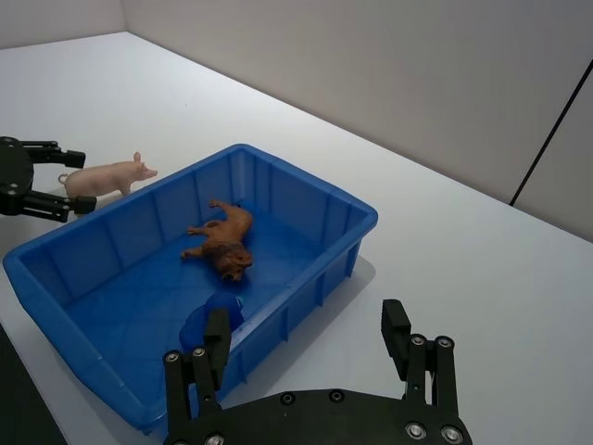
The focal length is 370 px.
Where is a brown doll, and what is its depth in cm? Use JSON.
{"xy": [224, 245], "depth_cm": 33.2}
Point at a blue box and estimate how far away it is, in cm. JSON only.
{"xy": [357, 223], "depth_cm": 33.9}
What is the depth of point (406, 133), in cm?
53.5
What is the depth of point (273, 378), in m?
0.275
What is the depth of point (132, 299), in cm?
31.5
